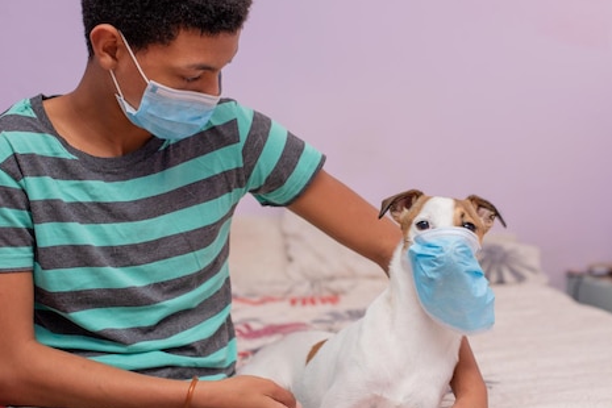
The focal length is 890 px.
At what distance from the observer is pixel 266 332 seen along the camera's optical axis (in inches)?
100

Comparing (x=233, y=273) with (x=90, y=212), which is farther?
(x=233, y=273)

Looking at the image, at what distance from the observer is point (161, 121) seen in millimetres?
1392

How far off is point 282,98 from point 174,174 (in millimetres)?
2488

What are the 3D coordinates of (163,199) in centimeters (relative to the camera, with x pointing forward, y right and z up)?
(143, -23, 1)

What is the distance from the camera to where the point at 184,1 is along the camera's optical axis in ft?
4.34

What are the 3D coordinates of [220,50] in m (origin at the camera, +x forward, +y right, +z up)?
(1.37, -0.13, 0.23)

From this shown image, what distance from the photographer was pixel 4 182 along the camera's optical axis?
1307 millimetres

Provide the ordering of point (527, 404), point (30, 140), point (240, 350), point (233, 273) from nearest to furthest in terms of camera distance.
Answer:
point (30, 140) < point (527, 404) < point (240, 350) < point (233, 273)

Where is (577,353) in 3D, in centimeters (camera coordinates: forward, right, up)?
(228, 70, -39)

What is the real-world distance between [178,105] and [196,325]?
0.35m

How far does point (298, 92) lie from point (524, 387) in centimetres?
225

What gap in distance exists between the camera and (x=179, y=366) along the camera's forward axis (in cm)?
139

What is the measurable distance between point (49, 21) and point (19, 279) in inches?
107

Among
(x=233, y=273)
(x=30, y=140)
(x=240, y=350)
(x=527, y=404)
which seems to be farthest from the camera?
(x=233, y=273)

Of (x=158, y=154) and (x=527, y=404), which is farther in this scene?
(x=527, y=404)

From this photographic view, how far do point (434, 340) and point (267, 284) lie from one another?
2004mm

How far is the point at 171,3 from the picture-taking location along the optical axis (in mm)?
1327

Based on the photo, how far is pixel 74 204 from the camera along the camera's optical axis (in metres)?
1.35

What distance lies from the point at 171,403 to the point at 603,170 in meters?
3.31

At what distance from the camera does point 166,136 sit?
1423 millimetres

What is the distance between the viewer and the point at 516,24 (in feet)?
13.2

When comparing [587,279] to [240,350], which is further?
[587,279]
